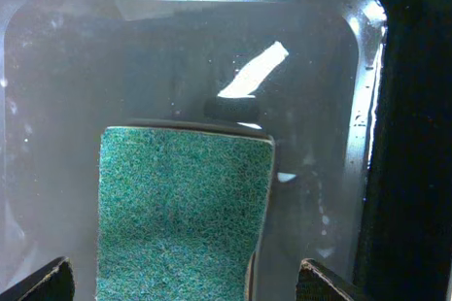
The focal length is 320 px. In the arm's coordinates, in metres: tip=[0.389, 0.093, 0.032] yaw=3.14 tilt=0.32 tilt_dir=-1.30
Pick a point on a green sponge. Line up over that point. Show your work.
Green sponge: pixel (182, 210)
Going straight down, the gripper lands at: (185, 262)
Gap right in the image ~ -0.001 m
Gap up in the image ~ 0.018 m
Image right, in the arm's axes = (cos(yaw), sin(yaw)) = (cos(3.14), sin(3.14)) = (-1.000, 0.002)
Image up, in the arm's axes = (-sin(yaw), cos(yaw)) = (-0.002, -1.000)
Move = gap right * image right + gap up * image up = -0.001 * (-1.000, 0.002) + 0.018 * (-0.002, -1.000) = (0.001, -0.018) m
New position = tip + move = (0.389, 0.093) + (0.001, -0.018) = (0.390, 0.075) m
Distance to move = sqrt(0.001**2 + (-0.018)**2) = 0.018 m
Already lined up (within 0.02 m)? 0.018 < 0.02, so yes
